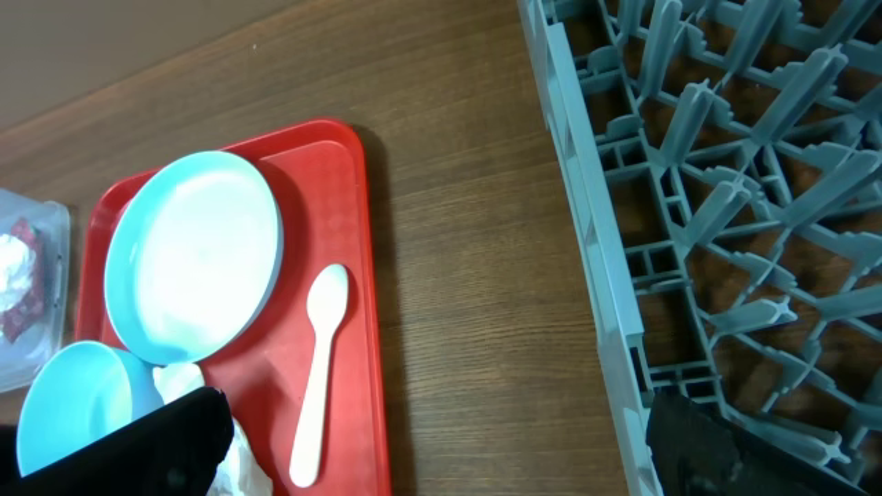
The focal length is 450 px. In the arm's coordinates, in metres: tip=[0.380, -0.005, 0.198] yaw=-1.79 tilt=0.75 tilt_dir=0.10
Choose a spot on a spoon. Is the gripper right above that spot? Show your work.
Spoon: at (328, 291)
Going straight down, the gripper lands at: (527, 385)
Offset right in the image ≈ -0.143 m
Offset up in the image ≈ 0.066 m
Image right, in the arm's axes = (cos(yaw), sin(yaw)) = (cos(-1.79), sin(-1.79)) = (-0.217, -0.976)
Image up, in the arm's axes = (-sin(yaw), cos(yaw)) = (0.976, -0.217)
Move = offset right * image right + offset up * image up = -0.143 * (-0.217, -0.976) + 0.066 * (0.976, -0.217) = (0.095, 0.125) m
Target = tip + move = (0.380, -0.005) + (0.095, 0.125) = (0.475, 0.120) m
Length of the move = sqrt(0.095^2 + 0.125^2) = 0.157 m
Lined up (within 0.02 m)? 0.157 >= 0.02, so no
